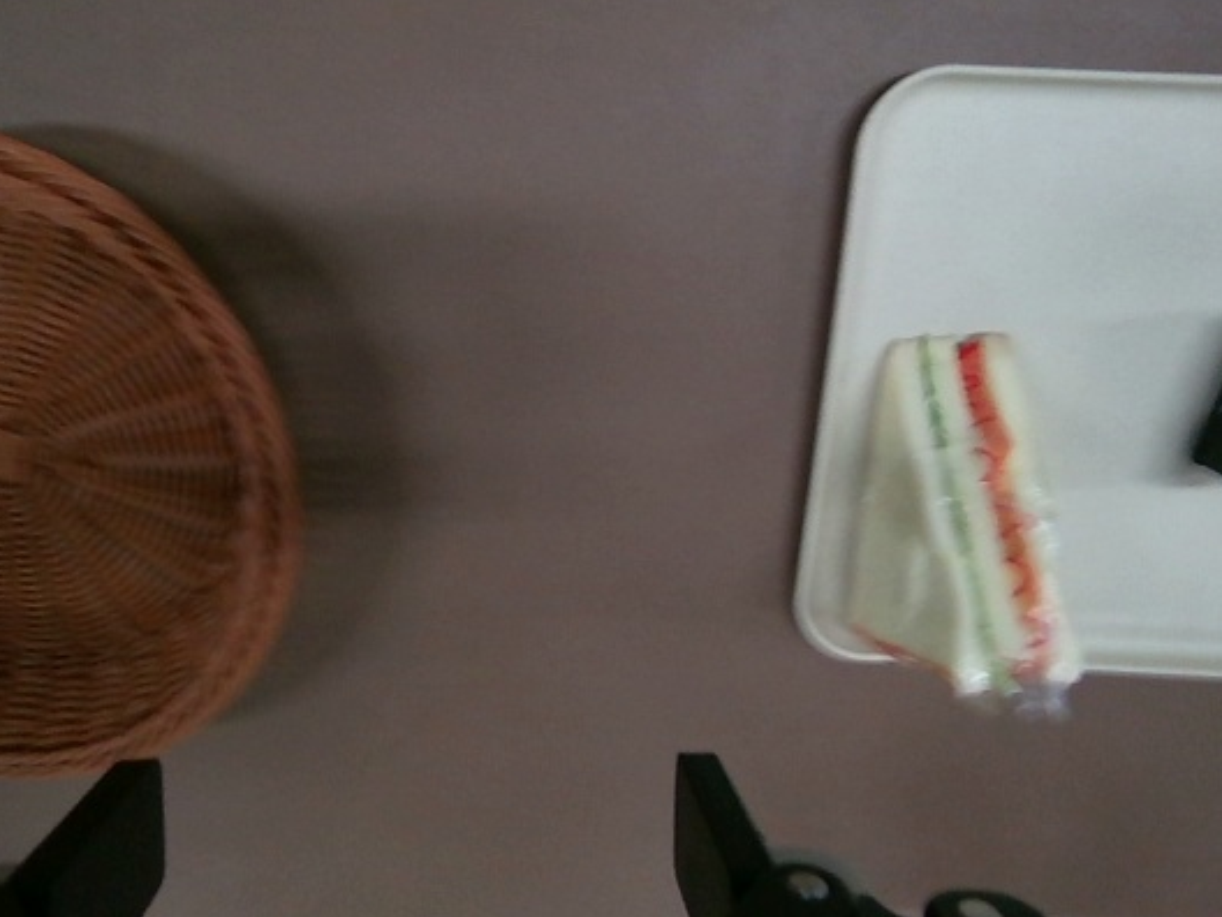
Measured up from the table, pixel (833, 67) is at 0 inches.
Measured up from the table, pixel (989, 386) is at 1 inch.
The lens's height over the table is 15 inches.
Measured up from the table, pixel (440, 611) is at 0 inches.
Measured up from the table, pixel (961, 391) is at 1 inch.
